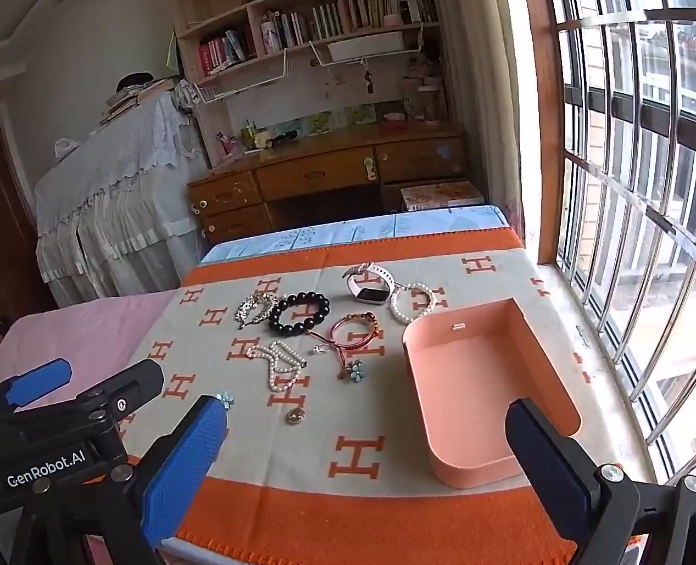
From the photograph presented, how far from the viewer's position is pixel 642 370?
62.3cm

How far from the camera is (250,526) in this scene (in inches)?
10.38

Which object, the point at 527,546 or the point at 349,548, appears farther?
the point at 349,548

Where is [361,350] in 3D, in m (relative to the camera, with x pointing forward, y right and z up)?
(0.443, 0.017, -0.090)

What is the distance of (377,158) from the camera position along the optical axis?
140.4cm

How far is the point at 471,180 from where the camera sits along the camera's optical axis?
1358 millimetres

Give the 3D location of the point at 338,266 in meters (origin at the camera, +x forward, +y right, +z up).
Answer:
(0.635, -0.017, 0.030)

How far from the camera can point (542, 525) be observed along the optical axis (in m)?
0.201

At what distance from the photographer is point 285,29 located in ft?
4.817

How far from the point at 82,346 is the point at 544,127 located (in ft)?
5.689

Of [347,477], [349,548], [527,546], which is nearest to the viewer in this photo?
[527,546]

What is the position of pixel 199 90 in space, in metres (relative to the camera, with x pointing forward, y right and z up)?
(1.531, -0.830, 1.075)

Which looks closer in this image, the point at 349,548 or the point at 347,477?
the point at 349,548

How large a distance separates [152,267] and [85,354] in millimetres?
924

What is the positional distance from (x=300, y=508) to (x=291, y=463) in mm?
55

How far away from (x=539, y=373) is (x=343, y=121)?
194.3 cm

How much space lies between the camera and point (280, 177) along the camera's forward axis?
1483 mm

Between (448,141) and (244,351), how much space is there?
124.3 cm

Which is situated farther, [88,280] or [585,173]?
[88,280]

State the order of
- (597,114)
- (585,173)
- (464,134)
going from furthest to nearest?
(464,134) → (585,173) → (597,114)

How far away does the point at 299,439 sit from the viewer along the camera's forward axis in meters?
0.345

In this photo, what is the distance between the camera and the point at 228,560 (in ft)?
0.777

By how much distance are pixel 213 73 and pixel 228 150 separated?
505 millimetres
